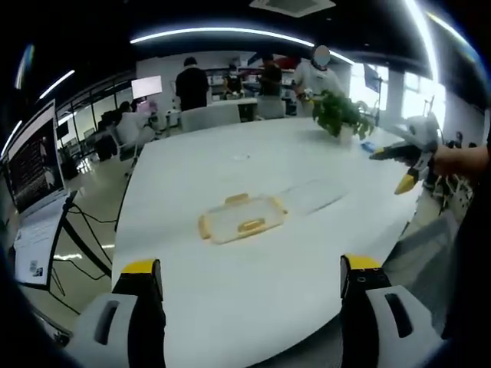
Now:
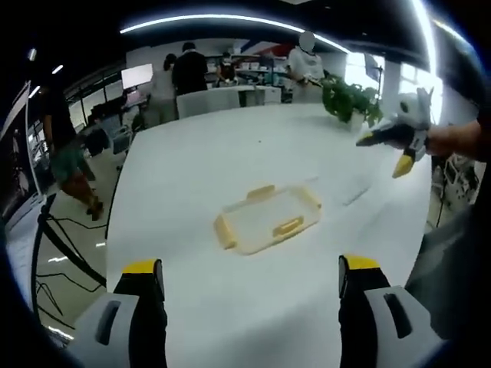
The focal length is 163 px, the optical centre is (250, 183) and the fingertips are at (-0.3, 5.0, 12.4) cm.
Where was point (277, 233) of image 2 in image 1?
[241, 229]
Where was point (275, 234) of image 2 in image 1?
[239, 230]
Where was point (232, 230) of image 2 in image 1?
[209, 226]
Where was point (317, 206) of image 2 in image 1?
[283, 212]
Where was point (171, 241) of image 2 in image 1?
[164, 231]
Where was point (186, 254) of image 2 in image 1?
[174, 242]
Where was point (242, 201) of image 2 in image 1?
[221, 205]
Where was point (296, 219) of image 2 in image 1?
[257, 220]
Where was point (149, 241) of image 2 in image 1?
[149, 232]
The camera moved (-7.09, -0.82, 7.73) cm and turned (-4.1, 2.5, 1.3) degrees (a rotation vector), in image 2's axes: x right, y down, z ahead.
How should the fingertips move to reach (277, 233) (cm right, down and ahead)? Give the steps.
Same point in image 1: (241, 229)
Lens distortion: small
Without the rotation = (241, 229) rotated by (4.1, -2.5, -1.3) degrees = (235, 217)
Shift in x = 235 - 277 = -42 px
Pixels from centre = 235 - 250 = -15 px
Depth = (focal length · move right - pixels from centre · move ahead) / shift = (163 · (-7.09) - (-15) · 7.73) / (-42) = (-1155.67 - (-115.95)) / (-42) = -1039.72 / (-42) = 24.8 cm
Right of the camera ≈ 4.3 cm
Down from the camera ≈ 7.8 cm
From the fingertips = (right, down, depth) - fingertips = (4.3, 7.8, 24.8) - (-0.3, 5.0, 12.4) = (4.6, 2.8, 12.4) cm
Between the fingers? no
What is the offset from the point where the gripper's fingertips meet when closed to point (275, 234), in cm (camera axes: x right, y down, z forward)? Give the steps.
Same point in image 1: (239, 230)
Lens distortion: small
Without the rotation = (239, 230) rotated by (4.1, -2.5, -1.3) degrees = (233, 218)
Shift in x = 233 - 275 = -42 px
Pixels from centre = 233 - 250 = -17 px
Depth = (focal length · move right - pixels from centre · move ahead) / shift = (163 · (-7.09) - (-17) · 7.73) / (-42) = (-1155.67 - (-131.41)) / (-42) = -1024.26 / (-42) = 24.4 cm
Right of the camera ≈ 3.8 cm
Down from the camera ≈ 7.9 cm
From the fingertips = (right, down, depth) - fingertips = (3.8, 7.9, 24.4) - (-0.3, 5.0, 12.4) = (4.1, 2.9, 12.0) cm
Between the fingers? no
